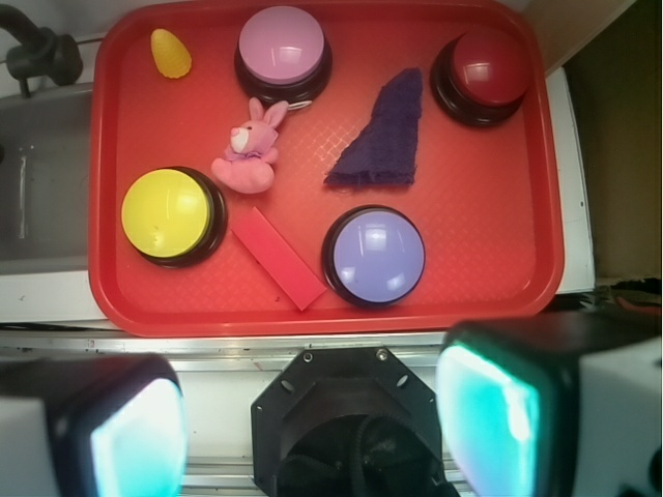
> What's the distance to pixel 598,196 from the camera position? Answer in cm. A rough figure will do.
Somewhere near 30 centimeters.
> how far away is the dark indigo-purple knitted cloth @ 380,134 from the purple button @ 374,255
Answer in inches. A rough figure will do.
~4 inches
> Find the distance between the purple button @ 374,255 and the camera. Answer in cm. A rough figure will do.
Approximately 26 centimeters.
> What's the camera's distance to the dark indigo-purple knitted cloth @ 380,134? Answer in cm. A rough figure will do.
Around 29 centimeters.
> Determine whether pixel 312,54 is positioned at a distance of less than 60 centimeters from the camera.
Yes.
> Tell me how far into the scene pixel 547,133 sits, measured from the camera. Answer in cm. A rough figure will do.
Approximately 29 centimeters.
